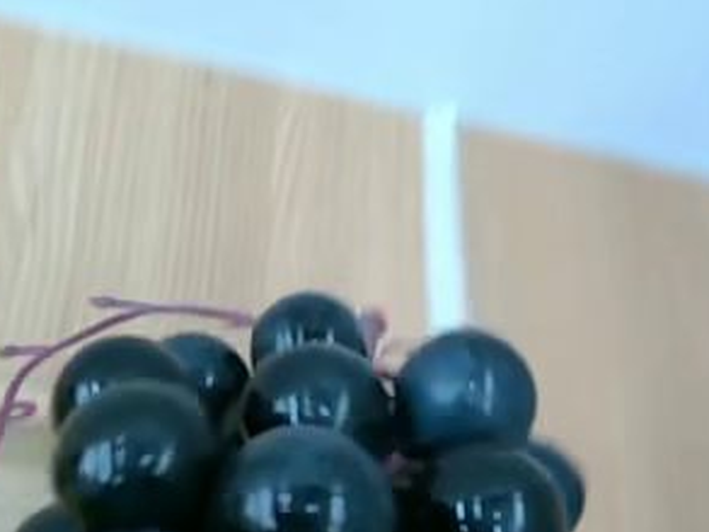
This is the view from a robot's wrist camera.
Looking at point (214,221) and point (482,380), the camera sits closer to point (482,380).
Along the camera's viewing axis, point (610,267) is 343 millimeters out.
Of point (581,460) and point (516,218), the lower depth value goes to point (581,460).
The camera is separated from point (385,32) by 331 millimeters.
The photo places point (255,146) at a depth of 325 millimeters.
